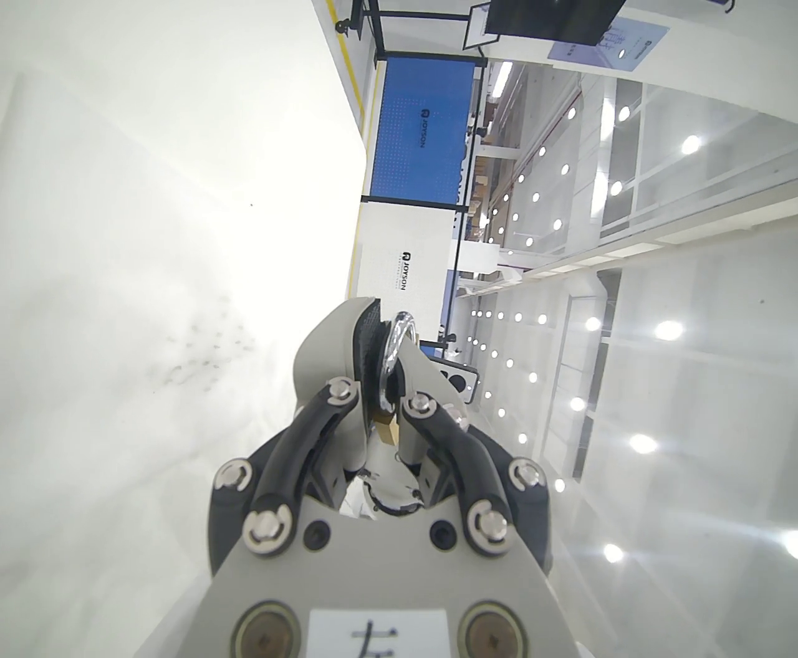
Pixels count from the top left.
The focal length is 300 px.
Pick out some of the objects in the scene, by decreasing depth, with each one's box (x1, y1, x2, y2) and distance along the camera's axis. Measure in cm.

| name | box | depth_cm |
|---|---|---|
| white partition panel | [356, 203, 454, 340] | 316.4 |
| blue partition panel | [370, 58, 474, 204] | 300.9 |
| black monitor | [486, 0, 625, 45] | 179.5 |

